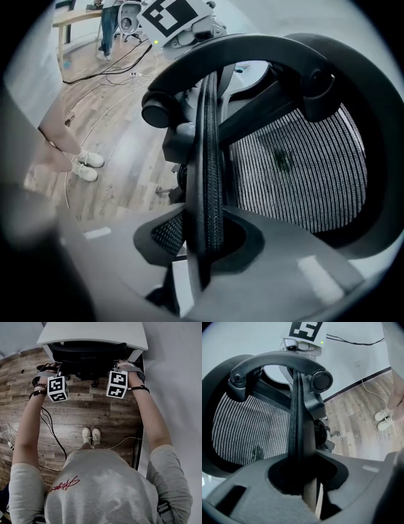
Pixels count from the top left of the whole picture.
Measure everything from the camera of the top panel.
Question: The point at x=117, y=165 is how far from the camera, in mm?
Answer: Estimated at 723 mm.

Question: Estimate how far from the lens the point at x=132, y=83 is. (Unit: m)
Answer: 0.977 m.

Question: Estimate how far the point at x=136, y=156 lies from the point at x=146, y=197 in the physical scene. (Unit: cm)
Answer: Looks like 43.4 cm.

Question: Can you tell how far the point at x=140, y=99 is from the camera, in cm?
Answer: The camera is 102.8 cm from the point at x=140, y=99.

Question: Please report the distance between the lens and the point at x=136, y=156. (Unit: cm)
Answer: Roughly 86.4 cm.

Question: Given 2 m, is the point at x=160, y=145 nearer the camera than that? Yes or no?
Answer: yes

